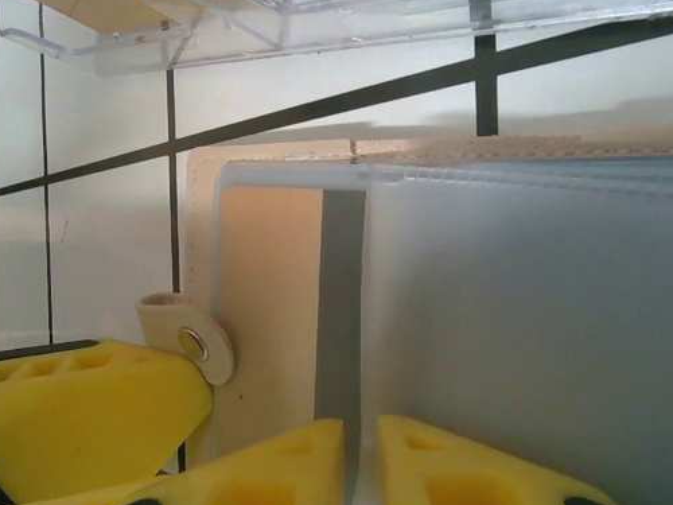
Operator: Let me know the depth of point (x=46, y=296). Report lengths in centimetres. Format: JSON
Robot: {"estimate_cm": 22.7}
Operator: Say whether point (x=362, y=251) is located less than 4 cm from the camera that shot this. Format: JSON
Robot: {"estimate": false}
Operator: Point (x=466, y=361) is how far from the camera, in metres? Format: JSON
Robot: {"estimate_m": 0.087}
